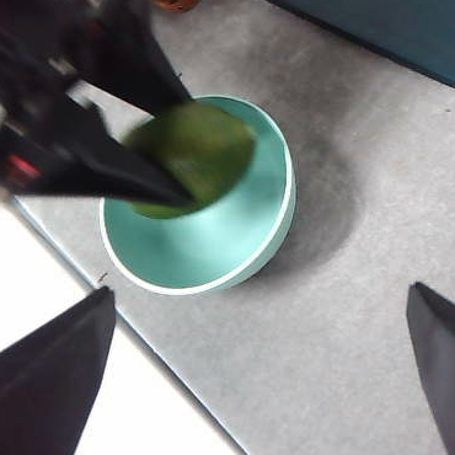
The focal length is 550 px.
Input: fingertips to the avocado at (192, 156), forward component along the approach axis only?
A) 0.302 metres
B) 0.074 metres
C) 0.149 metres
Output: C) 0.149 metres
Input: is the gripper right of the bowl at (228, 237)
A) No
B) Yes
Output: B) Yes
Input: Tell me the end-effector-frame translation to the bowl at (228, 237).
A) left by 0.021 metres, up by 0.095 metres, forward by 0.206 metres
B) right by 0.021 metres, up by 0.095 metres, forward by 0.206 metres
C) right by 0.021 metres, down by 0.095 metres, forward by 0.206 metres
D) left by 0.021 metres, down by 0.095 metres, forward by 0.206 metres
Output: D) left by 0.021 metres, down by 0.095 metres, forward by 0.206 metres
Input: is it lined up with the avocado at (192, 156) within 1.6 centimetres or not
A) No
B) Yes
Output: A) No
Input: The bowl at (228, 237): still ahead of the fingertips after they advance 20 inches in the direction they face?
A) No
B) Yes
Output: A) No
